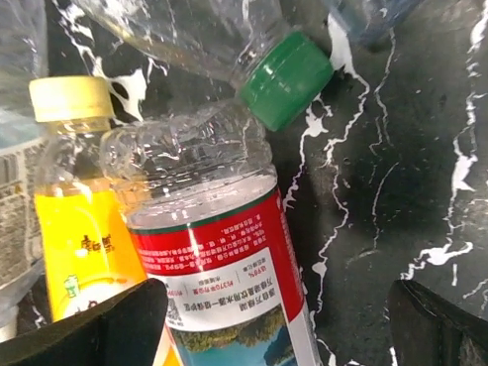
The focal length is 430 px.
Operator: If the yellow bottle at pixel 87,244 were knocked directly away from the red-labelled landscape bottle at pixel 226,294, would it slide toward the left or right edge of the picture?
Robot: Left
Operator: Turned a quarter turn counterclockwise, would the red-labelled landscape bottle at pixel 226,294 sit above the yellow bottle at pixel 87,244 in the picture?
Robot: Yes
